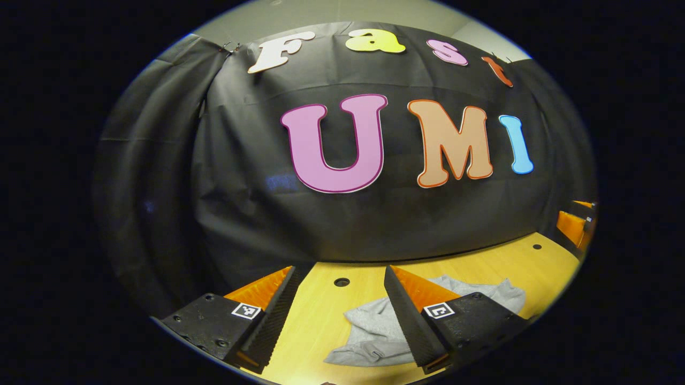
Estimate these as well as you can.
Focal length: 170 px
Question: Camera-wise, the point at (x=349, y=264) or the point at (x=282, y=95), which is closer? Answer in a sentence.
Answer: The point at (x=282, y=95) is closer to the camera.

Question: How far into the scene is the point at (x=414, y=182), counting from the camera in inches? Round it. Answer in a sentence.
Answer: It's roughly 17 in from the lens.

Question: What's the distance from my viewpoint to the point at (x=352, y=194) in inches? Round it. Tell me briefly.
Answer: Around 18 in.

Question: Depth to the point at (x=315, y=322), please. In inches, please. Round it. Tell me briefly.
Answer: About 12 in.

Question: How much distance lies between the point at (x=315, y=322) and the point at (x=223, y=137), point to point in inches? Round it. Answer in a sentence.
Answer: My estimate is 26 in.

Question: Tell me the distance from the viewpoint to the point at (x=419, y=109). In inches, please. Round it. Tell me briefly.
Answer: 15 in.

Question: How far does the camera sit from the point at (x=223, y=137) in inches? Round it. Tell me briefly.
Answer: About 17 in from the camera.

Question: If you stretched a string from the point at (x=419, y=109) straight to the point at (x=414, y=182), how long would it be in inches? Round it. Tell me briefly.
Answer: About 9 in, straight-line.

